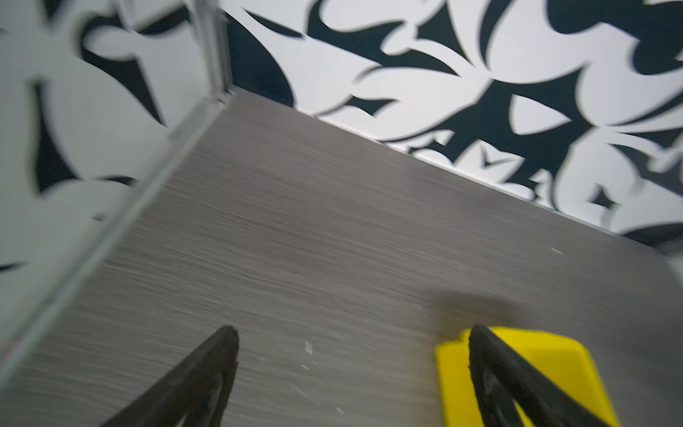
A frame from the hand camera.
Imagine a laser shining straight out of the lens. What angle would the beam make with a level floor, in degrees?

52

